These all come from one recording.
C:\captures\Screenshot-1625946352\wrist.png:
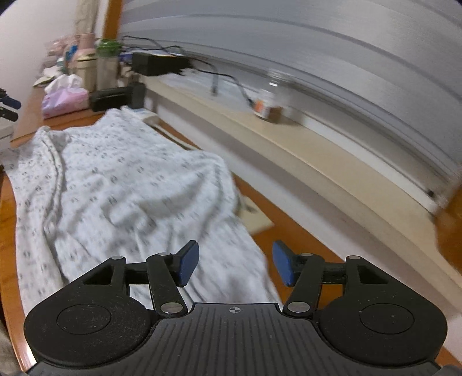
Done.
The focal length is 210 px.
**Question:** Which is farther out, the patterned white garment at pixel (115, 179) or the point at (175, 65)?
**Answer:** the point at (175, 65)

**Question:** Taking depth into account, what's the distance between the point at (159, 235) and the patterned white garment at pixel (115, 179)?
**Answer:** 11.9 cm

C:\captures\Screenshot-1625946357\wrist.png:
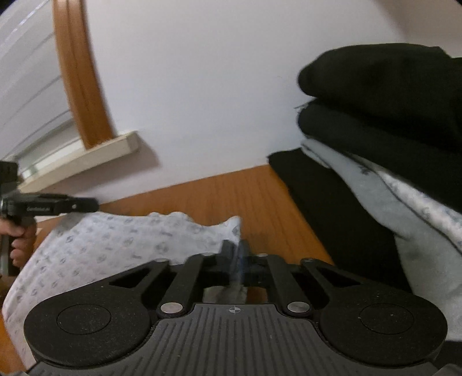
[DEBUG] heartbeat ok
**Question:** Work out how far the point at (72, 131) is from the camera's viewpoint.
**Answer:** 39.0 cm

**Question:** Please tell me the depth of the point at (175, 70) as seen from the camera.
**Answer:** 28.5 cm

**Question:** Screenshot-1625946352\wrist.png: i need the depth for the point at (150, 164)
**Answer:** 33.3 cm

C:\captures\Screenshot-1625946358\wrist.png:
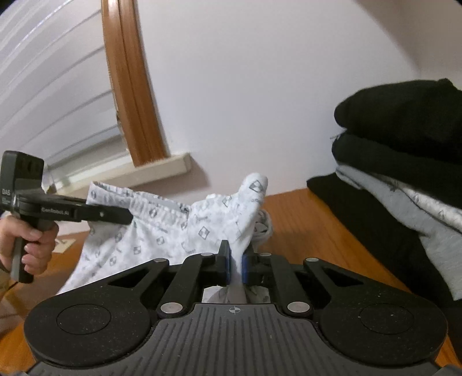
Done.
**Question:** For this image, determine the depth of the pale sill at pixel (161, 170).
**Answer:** 35.4 cm

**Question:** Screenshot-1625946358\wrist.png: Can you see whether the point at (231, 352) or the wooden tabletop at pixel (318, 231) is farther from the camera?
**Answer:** the wooden tabletop at pixel (318, 231)

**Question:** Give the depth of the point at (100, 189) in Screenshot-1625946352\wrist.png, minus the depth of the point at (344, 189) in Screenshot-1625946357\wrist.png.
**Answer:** 3.7 cm

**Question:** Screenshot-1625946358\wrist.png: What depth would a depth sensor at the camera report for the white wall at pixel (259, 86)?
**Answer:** 34.0 cm

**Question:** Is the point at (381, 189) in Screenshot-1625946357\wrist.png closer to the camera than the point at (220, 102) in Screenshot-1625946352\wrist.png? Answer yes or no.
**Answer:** yes

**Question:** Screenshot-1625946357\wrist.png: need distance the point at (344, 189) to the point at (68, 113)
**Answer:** 53.1 cm

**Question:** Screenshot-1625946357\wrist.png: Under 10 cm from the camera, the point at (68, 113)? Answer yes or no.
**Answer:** no

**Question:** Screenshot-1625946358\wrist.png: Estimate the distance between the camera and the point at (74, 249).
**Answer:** 36.8 cm

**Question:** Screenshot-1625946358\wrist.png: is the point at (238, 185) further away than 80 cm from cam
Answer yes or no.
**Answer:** no

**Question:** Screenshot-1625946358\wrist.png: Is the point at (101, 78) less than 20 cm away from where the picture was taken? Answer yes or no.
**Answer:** no

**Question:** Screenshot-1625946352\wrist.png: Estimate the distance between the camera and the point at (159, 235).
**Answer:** 24.1 cm

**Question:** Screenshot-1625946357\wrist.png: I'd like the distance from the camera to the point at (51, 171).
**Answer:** 30.1 cm

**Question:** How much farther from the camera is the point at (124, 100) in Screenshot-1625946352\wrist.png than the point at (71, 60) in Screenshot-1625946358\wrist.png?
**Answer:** 19.8 cm

